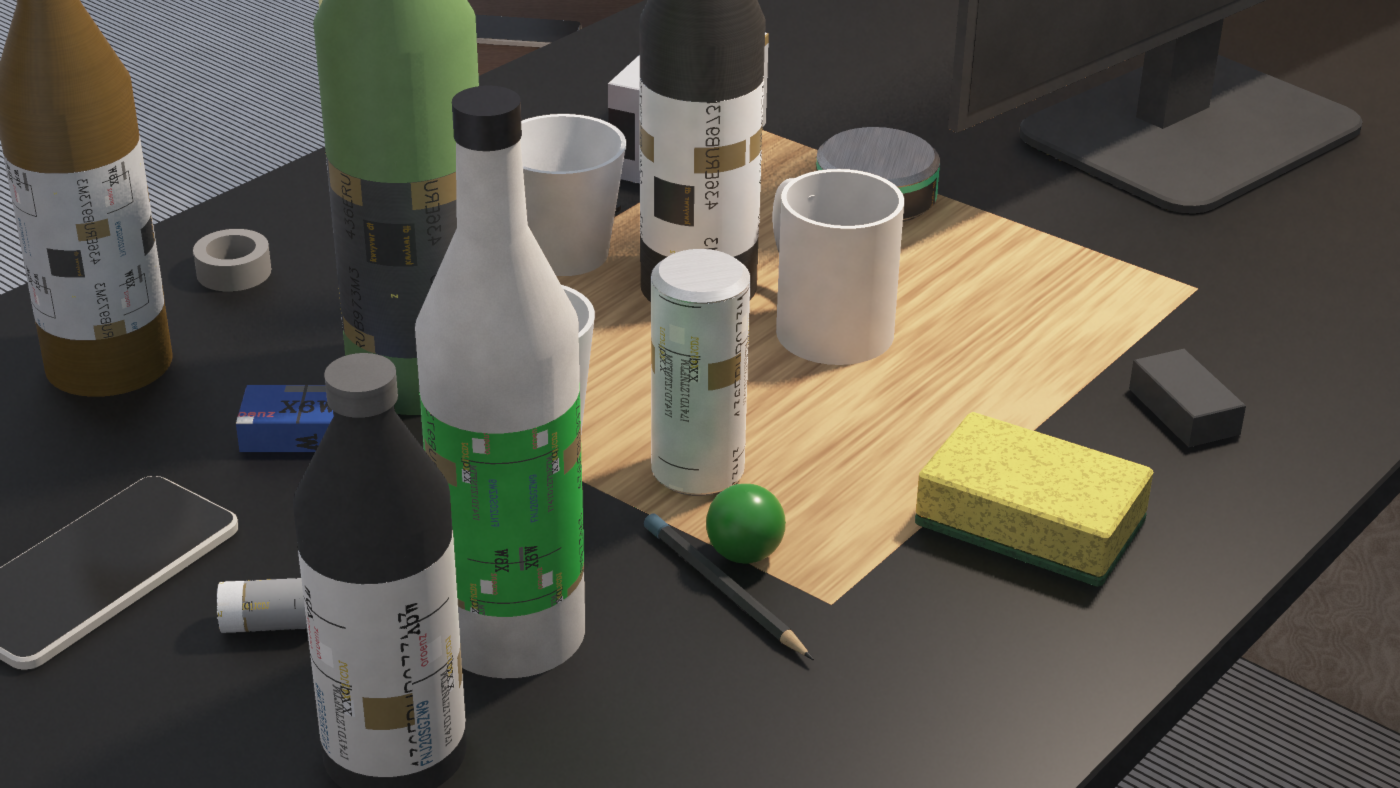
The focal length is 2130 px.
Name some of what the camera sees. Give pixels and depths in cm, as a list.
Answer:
- mug [837,264]: 126.7 cm

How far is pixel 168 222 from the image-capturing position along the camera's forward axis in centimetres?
144.3

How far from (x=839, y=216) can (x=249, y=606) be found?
1.507ft

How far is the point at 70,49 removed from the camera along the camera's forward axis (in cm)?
116.2

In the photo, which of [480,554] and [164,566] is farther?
[164,566]

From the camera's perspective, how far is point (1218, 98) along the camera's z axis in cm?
159.9

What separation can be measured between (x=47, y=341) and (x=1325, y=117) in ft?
3.028

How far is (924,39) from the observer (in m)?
1.704

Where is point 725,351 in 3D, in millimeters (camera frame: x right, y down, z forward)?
(14, -23, 1139)

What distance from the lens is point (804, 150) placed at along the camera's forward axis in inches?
60.70

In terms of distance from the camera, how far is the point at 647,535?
116.4cm

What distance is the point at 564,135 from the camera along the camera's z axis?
1406 millimetres

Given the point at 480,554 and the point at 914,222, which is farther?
the point at 914,222

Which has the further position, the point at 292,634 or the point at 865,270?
the point at 865,270

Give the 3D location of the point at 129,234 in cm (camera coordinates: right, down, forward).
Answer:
(-32.9, -9.2, 122.5)

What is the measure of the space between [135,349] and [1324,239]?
785mm

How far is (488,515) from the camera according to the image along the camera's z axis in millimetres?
1009

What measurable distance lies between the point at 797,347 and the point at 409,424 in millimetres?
244
